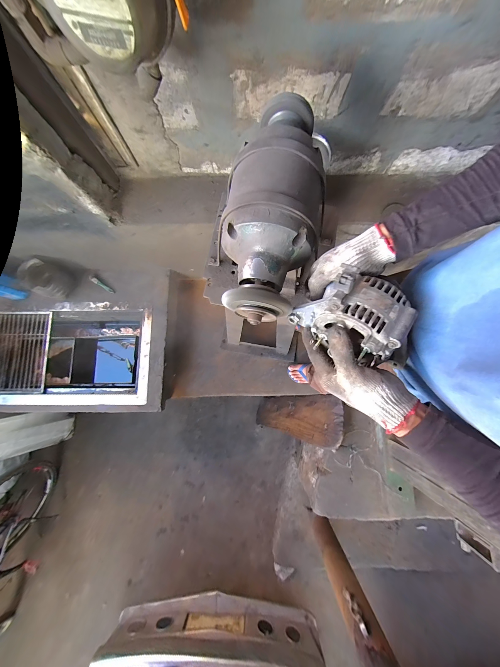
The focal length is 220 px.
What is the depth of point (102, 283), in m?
1.20
